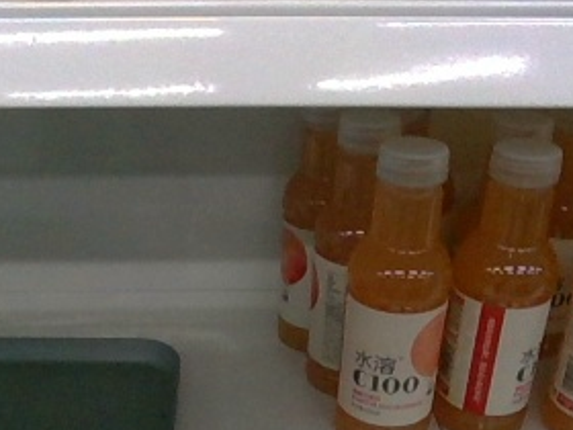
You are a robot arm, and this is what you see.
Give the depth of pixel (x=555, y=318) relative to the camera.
551 millimetres.
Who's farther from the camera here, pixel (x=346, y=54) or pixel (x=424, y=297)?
Pixel (x=424, y=297).
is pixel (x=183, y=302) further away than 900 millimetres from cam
No.
